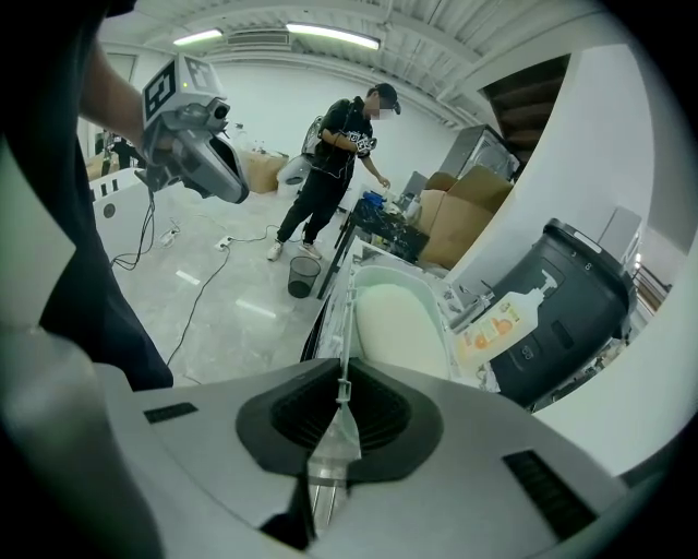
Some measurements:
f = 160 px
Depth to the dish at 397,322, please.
115 millimeters.

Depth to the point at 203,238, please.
1281 millimeters.

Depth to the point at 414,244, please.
1007 millimeters.

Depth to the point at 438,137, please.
2364 millimeters.

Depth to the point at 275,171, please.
2552 millimeters.

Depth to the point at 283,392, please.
60 millimeters.

